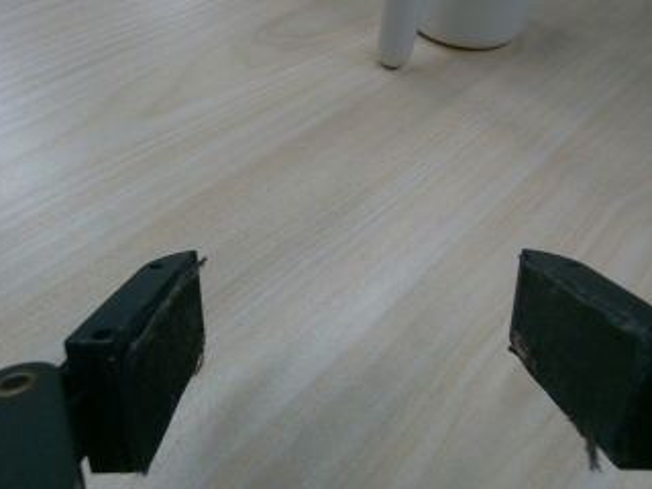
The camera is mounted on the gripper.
> What's the depth to the spot at pixel (361, 37)? (in m)
0.240 m
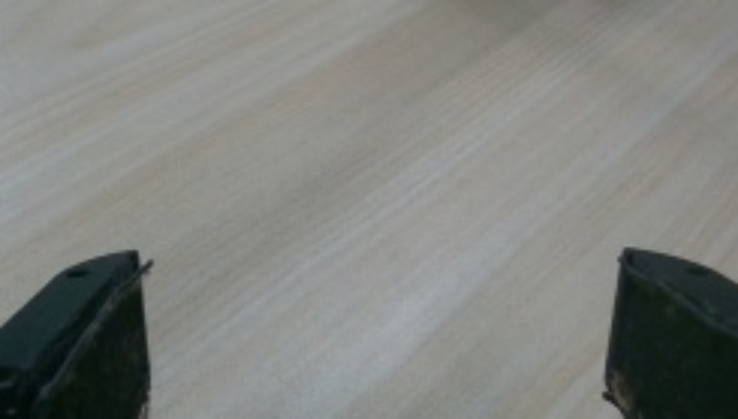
> What's the depth to the spot at pixel (338, 281)? (in m)
0.150 m
